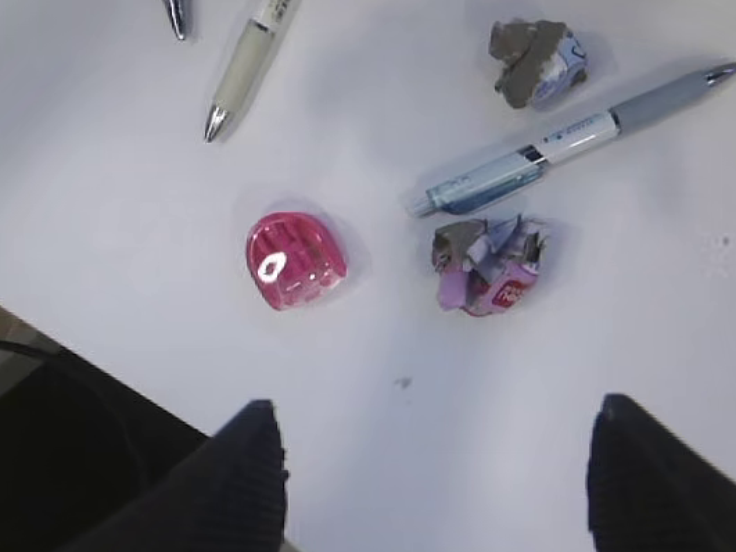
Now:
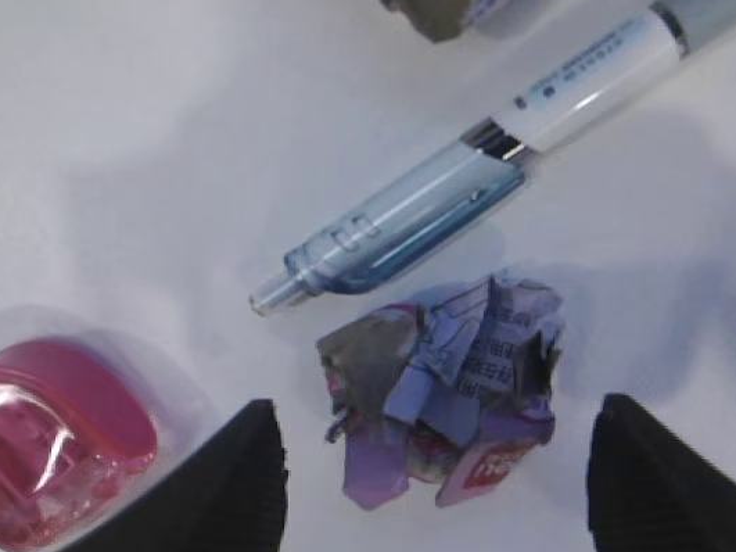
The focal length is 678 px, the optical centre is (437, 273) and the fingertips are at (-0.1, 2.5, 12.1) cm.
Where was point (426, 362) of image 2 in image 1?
[486, 239]
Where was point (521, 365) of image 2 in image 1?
[528, 245]
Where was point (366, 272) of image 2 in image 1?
[463, 205]
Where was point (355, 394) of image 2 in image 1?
[453, 248]
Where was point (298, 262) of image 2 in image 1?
[433, 193]
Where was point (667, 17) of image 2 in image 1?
[614, 115]
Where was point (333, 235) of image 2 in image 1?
[451, 183]
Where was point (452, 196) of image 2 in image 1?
[509, 175]
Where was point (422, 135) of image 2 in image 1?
[498, 148]
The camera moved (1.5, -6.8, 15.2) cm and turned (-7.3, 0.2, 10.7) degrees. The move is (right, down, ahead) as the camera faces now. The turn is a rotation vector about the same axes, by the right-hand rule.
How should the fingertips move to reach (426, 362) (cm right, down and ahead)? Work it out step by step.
Same point in image 1: (486, 239)
Lens distortion: small
With the camera's turn undone = (486, 239) rotated by (7.3, -0.2, -10.7) degrees = (469, 143)
Parallax in y = 143 - 362 = -219 px
Pixels from centre = 143 - 273 = -130 px
Depth = (focal length * move down - pixels from centre * move ahead) / parallax = (678 * (-6.8) - (-130) * 15.2) / (-219) = (-4610.4 - (-1976)) / (-219) = -2634.4 / (-219) = 12.0 cm
Right of the camera = (x - centre x) * depth / focal length = (426 - 437) * 12.0 / 678 = -0.2 cm
Down from the camera = (y - centre y) * depth / focal length = (362 - 273) * 12.0 / 678 = 1.6 cm
Offset = (right, down, depth) - fingertips = (-0.2, 1.6, 12.0) - (-0.1, 2.5, 12.1) = (-0.1, -0.9, -0.1) cm
Would the fingertips close on that exact spot? yes
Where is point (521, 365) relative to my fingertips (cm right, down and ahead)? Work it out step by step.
Same point in image 1: (528, 245)
Lens distortion: small
With the camera's turn undone = (528, 245) rotated by (7.3, -0.2, -10.7) degrees = (512, 142)
Parallax in y = 142 - 365 = -223 px
Pixels from centre = 142 - 273 = -131 px
Depth = (focal length * move down - pixels from centre * move ahead) / parallax = (678 * (-6.8) - (-131) * 15.2) / (-223) = (-4610.4 - (-1991.2)) / (-223) = -2619.2 / (-223) = 11.7 cm
Right of the camera = (x - centre x) * depth / focal length = (521 - 437) * 11.7 / 678 = 1.4 cm
Down from the camera = (y - centre y) * depth / focal length = (365 - 273) * 11.7 / 678 = 1.6 cm
Offset = (right, down, depth) - fingertips = (1.4, 1.6, 11.7) - (-0.1, 2.5, 12.1) = (1.5, -0.9, -0.4) cm
Would the fingertips close on that exact spot? maybe
